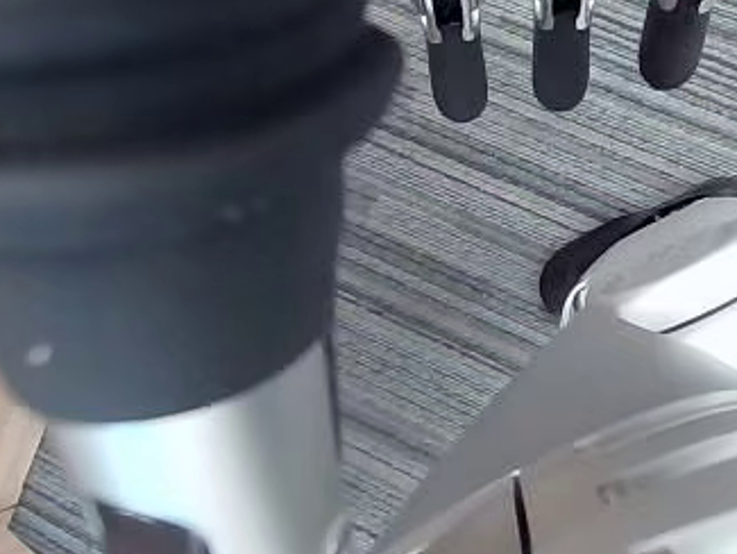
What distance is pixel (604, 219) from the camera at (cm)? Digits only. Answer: 56.2
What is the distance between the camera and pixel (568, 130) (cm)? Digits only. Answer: 57.1
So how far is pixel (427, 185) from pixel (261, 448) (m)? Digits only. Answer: 0.561
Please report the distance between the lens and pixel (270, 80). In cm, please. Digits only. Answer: 5.0
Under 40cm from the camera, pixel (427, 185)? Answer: No
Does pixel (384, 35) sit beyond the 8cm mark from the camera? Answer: No
